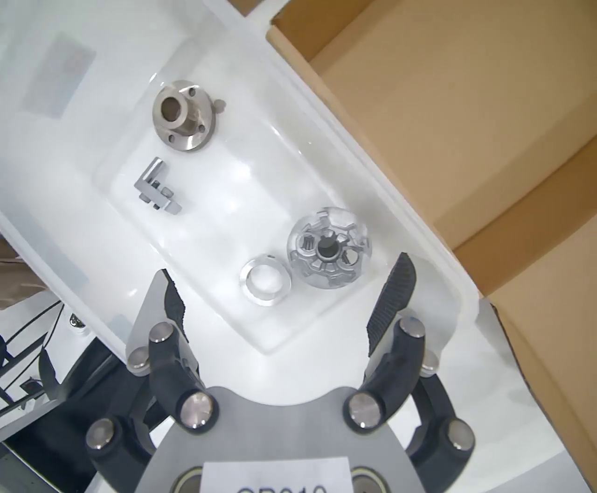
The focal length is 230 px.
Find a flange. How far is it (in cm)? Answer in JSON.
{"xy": [183, 116], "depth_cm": 18.2}
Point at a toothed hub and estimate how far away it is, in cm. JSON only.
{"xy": [330, 254], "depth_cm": 16.8}
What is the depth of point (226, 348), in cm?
24.5
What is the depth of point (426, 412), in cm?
7.4
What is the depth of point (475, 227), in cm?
18.4
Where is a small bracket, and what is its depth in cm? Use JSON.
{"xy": [156, 186], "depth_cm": 21.3}
